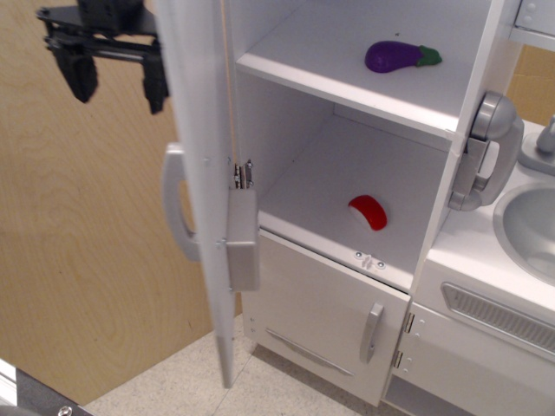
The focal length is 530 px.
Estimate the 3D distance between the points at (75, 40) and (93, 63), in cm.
3.2
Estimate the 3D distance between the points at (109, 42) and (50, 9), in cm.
4.5
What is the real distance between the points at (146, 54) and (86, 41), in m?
0.047
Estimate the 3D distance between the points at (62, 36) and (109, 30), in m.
0.043
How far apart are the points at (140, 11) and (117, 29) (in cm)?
2.9
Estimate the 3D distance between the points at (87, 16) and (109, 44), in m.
0.028
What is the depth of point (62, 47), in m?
0.370
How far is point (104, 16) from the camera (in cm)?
34.7
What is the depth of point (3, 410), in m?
0.258
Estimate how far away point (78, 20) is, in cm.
36.1
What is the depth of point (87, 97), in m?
0.407
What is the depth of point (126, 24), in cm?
35.9
